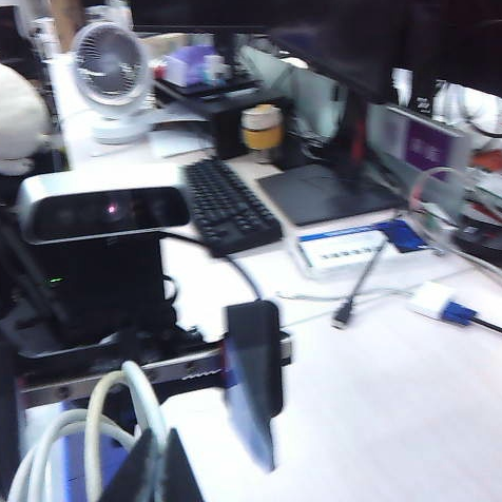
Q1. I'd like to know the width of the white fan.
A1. 0.6 feet

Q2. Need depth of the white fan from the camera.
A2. 4.3 feet

